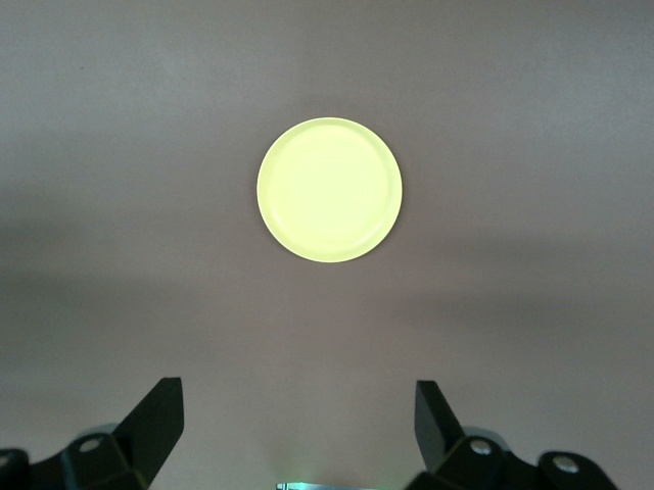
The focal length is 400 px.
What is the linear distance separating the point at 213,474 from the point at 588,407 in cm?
58.8

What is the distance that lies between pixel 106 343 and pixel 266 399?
10.03 inches

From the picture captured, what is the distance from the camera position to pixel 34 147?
526mm

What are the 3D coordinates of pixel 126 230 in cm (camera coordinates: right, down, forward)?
(-28.3, -2.3, 54.8)

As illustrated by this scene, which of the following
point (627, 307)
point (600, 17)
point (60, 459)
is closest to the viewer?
point (60, 459)

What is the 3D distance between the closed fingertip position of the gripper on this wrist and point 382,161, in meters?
0.387

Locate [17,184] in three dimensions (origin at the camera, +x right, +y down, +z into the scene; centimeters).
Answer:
(-42.9, -8.6, 53.9)

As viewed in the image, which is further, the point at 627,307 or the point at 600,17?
the point at 627,307

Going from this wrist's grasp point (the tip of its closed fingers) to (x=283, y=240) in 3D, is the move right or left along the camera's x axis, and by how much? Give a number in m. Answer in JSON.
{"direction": "left", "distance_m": 0.051}

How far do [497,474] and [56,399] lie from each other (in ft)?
2.386

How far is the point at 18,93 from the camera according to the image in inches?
20.11

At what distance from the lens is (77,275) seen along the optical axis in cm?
56.7

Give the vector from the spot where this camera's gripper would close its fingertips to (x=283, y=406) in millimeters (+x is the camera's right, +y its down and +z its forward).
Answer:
(-60, 185, 439)

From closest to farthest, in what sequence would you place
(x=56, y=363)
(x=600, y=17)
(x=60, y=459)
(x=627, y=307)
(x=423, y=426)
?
(x=60, y=459), (x=423, y=426), (x=600, y=17), (x=627, y=307), (x=56, y=363)

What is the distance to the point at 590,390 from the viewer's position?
0.569m

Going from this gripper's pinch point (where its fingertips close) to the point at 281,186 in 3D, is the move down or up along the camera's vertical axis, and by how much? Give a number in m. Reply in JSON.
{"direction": "up", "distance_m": 0.139}

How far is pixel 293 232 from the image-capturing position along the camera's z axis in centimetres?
53.5

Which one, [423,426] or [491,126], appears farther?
[491,126]

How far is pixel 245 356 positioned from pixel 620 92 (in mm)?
604

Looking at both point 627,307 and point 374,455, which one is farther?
point 374,455

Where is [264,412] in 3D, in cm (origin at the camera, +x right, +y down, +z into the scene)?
(-10.1, 25.6, 60.7)

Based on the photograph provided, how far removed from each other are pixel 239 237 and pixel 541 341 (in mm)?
448

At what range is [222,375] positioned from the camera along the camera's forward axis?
59.5 centimetres

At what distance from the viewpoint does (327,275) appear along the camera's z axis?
55.0 cm

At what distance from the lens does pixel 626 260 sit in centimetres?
52.4

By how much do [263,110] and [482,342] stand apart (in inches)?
17.22

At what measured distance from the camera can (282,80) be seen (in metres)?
0.493
